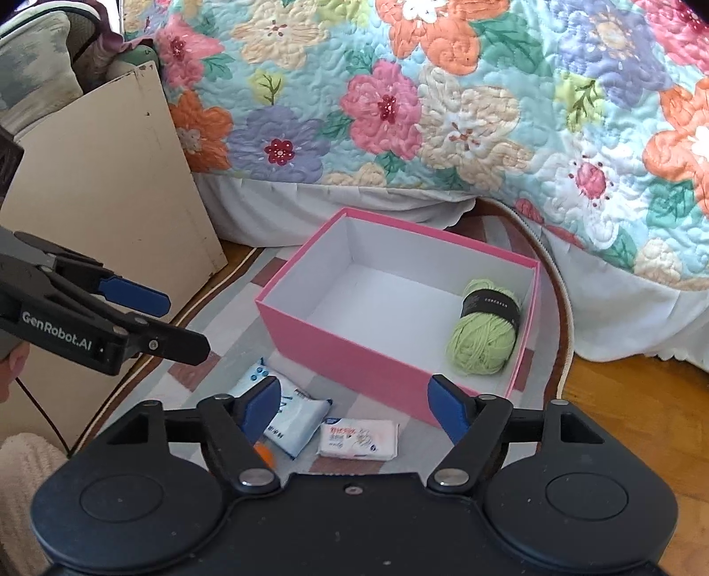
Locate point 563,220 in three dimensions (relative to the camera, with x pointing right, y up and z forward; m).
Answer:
(0.242, 0.100, 0.315)

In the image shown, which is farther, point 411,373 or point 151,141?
point 151,141

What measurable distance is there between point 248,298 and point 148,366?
0.656ft

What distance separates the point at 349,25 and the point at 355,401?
0.527m

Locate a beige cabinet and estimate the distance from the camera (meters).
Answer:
[111, 186], 0.328 meters

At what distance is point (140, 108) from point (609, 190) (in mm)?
592

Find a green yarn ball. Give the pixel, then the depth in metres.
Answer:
(485, 328), 0.350 metres

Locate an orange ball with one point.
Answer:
[264,454]

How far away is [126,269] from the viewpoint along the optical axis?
15.55 inches

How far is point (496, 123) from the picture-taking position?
289 mm

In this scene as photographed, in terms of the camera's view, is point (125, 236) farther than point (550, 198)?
Yes

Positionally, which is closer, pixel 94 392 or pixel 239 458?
pixel 239 458

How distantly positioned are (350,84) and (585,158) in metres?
0.344

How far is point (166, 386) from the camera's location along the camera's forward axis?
1.372 ft

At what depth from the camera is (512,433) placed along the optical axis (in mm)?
83

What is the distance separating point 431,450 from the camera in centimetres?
33.8

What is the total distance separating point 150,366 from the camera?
442 mm

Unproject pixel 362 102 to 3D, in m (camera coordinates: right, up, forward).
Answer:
(0.014, 0.306, 0.425)

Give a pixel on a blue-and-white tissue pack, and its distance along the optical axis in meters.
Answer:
(294,419), 0.357 meters

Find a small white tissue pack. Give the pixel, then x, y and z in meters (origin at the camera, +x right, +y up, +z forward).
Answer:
[359, 438], at (0.006, -0.141, 0.335)

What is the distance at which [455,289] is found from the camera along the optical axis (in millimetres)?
466

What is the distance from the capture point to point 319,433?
14.30 inches
